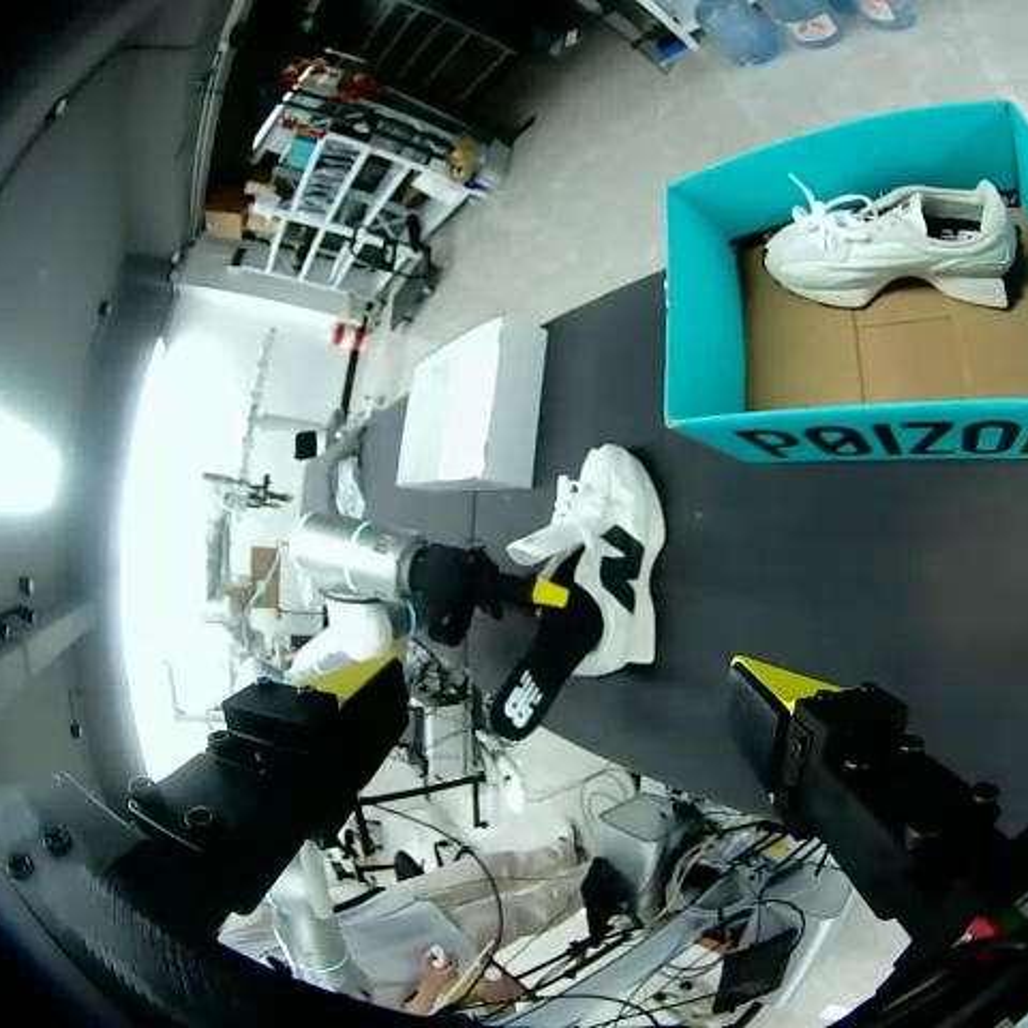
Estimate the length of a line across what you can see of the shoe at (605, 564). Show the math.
Actual size ≈ 24.4 cm
Opposite edges: (559, 480), (654, 651)
Size in the image = sqrt((654 - 559)^2 + (651 - 480)^2) = 196 px
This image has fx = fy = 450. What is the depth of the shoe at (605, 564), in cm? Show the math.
Distance = focal length * actual size / size in the image = 450 * 24.4 / 196 = 56.0 cm
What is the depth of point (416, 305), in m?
3.500
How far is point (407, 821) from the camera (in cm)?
273.1
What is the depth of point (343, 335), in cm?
439.6
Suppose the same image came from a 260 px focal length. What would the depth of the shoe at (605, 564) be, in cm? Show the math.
Distance = focal length * actual size / size in the image = 260 * 24.4 / 196 = 32.4 cm
